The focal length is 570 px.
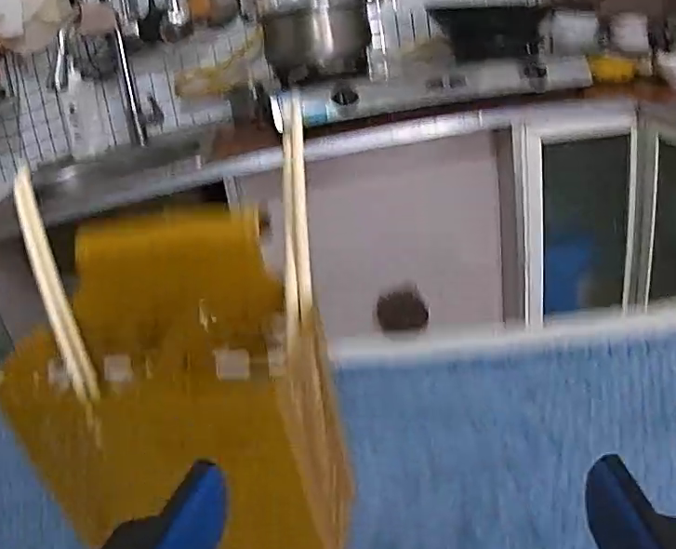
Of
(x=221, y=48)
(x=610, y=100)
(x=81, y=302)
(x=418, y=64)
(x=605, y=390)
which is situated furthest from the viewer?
(x=221, y=48)

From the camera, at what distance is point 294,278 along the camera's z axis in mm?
257

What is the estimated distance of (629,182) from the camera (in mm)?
1215

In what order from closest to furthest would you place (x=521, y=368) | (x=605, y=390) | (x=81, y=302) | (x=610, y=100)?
(x=81, y=302) < (x=605, y=390) < (x=521, y=368) < (x=610, y=100)

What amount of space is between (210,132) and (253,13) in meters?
0.371

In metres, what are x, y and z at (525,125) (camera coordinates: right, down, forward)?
(0.381, -0.313, 1.112)

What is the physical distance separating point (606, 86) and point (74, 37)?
1.287m

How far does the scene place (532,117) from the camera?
110.8 cm

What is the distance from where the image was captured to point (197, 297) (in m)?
0.279

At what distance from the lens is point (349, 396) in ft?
1.292

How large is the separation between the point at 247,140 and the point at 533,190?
620 millimetres

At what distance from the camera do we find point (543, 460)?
12.11 inches

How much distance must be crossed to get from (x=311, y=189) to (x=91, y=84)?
0.780 meters

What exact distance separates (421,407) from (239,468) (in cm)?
17.7

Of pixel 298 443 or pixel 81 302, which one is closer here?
pixel 298 443

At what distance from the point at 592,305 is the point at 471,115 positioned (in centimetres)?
61.5

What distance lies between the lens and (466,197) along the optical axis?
1230 millimetres

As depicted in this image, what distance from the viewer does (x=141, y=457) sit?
23.1cm

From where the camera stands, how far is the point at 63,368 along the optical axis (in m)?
0.285

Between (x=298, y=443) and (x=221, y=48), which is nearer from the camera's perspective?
(x=298, y=443)

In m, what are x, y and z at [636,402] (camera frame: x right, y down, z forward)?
(0.194, 0.083, 0.332)

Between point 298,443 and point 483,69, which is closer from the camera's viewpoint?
point 298,443

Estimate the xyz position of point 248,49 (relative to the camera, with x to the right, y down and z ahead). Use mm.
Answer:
(-254, -612, 1473)
